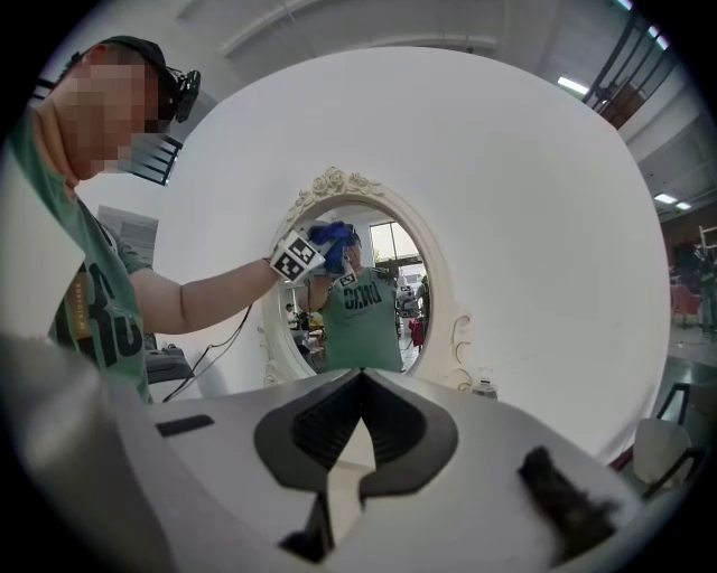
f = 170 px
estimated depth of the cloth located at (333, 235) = 42.5 cm
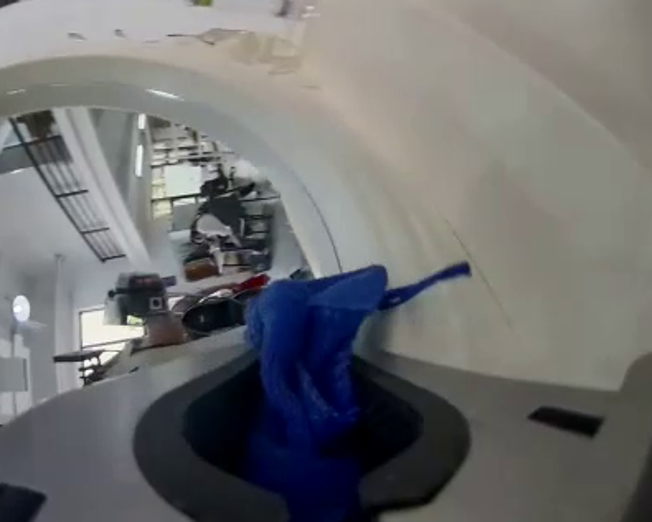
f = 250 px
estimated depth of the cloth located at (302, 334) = 9.9 cm
